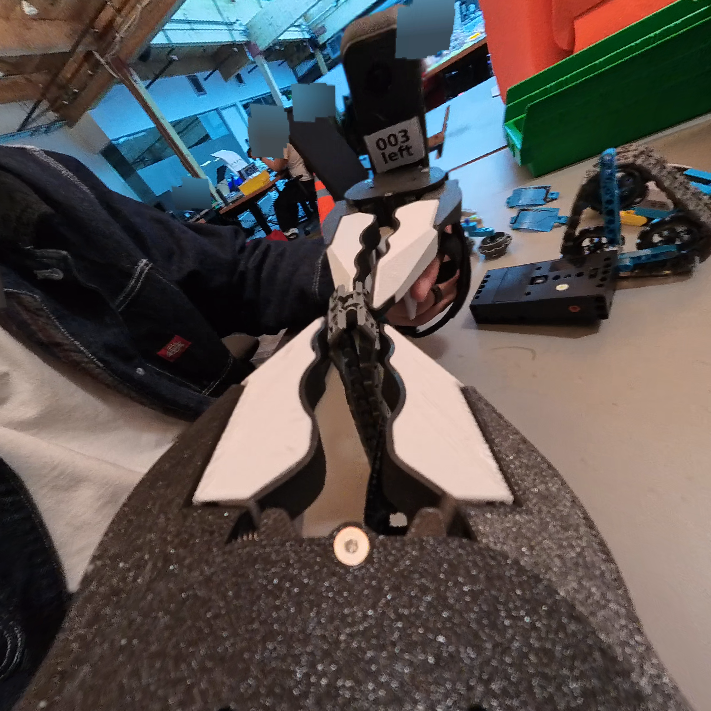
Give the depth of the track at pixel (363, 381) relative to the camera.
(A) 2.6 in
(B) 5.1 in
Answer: B
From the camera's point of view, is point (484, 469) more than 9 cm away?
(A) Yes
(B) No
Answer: B
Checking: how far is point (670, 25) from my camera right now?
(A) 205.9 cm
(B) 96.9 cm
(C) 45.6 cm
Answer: C
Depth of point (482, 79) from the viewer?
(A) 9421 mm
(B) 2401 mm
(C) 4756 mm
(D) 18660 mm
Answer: B
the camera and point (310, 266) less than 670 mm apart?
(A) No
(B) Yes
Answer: B
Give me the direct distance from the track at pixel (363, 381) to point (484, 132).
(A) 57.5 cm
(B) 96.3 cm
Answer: B
